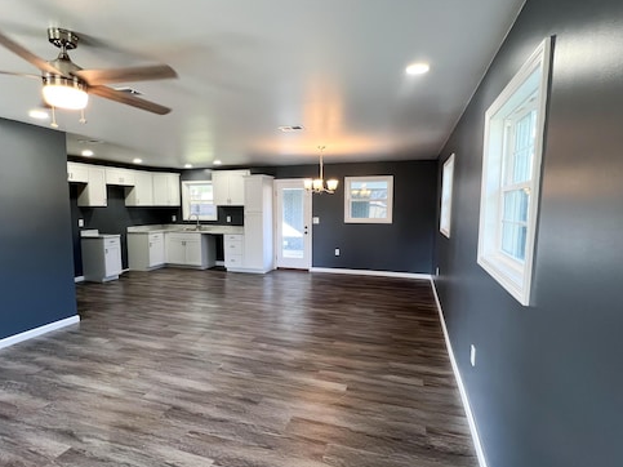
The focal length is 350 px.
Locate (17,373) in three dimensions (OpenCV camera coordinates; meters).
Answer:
(-2.56, 1.22, 2.97)

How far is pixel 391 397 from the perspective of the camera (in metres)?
2.62

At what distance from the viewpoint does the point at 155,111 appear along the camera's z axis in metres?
2.27

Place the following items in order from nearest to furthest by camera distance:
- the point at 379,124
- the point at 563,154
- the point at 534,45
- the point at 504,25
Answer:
the point at 563,154 → the point at 534,45 → the point at 504,25 → the point at 379,124

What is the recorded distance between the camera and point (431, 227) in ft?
22.4

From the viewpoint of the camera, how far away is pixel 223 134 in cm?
429

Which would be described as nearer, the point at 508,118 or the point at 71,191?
the point at 508,118

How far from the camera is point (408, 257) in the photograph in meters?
7.00

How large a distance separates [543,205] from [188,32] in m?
1.81

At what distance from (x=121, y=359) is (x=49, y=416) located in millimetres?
904

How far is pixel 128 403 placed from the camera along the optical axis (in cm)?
253

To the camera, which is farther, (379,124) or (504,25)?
(379,124)

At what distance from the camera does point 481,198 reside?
2329 mm

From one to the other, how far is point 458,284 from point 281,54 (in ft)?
7.92

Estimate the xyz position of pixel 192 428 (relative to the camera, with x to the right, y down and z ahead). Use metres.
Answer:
(-0.77, 1.27, 2.24)

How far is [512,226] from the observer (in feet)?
6.83

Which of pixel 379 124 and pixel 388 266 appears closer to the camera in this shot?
pixel 379 124

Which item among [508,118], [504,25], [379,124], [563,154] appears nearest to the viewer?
[563,154]

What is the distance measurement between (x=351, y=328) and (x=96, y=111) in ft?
11.4

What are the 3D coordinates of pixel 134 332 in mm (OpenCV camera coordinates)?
(-2038, 1139, 3969)

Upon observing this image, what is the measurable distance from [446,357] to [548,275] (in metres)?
2.43

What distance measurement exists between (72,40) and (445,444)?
121 inches

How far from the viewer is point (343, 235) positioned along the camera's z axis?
24.2 ft
